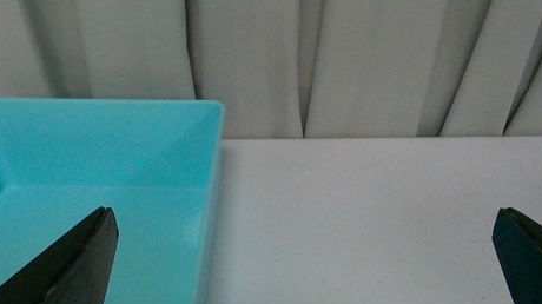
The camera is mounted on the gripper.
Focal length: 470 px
which way to nudge the arm for the turquoise tray at (57, 176), left or right
Answer:
Left!
How far must you still advance to be level with the turquoise tray at (57, 176) (inches)? Round it.
Answer:
Close to 12 inches.
